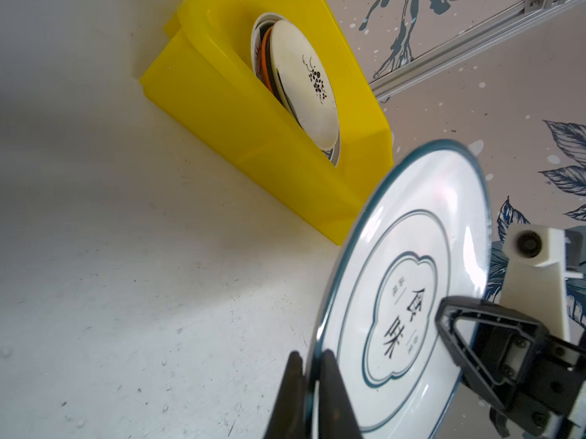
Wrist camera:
How far does the camera sit from pixel column 546, row 292, in centimeters?
about 19.5 cm

In terms of distance from the camera, does pixel column 312, row 96 exceed pixel column 195, row 291?
yes

Estimate the distance from the camera to pixel column 33, row 398. Use centimeters.
about 14.8 cm

For the log: distance between pixel column 375, row 147 and pixel column 546, row 292, in centimeters?
about 34.6 cm

